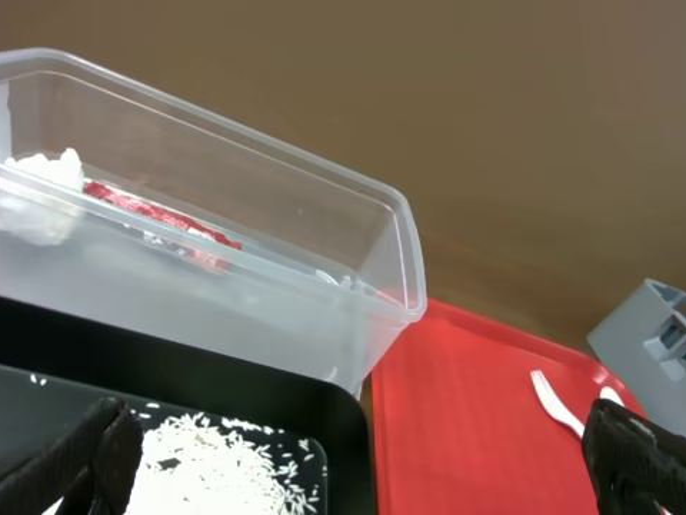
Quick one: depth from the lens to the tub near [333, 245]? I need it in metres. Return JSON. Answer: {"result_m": 0.437}
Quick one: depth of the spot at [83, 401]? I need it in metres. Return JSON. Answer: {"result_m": 0.256}
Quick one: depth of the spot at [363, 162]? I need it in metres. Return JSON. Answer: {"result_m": 0.597}
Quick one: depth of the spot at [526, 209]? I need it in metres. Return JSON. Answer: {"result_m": 0.632}
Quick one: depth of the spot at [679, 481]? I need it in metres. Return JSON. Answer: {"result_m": 0.065}
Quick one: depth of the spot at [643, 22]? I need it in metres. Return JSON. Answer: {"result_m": 0.505}
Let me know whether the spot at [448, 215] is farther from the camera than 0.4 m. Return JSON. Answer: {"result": true}
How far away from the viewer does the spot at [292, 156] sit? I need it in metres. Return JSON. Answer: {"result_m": 0.395}
